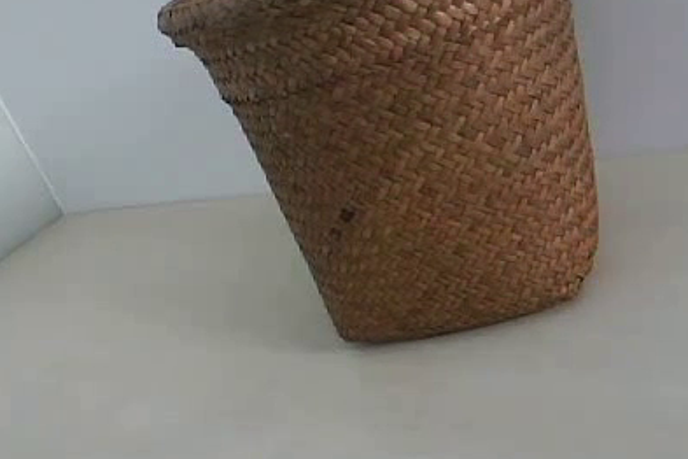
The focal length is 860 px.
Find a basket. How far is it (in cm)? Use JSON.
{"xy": [401, 83], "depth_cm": 45.3}
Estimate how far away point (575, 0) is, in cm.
61.4
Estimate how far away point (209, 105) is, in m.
0.91
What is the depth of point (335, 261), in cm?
54.0
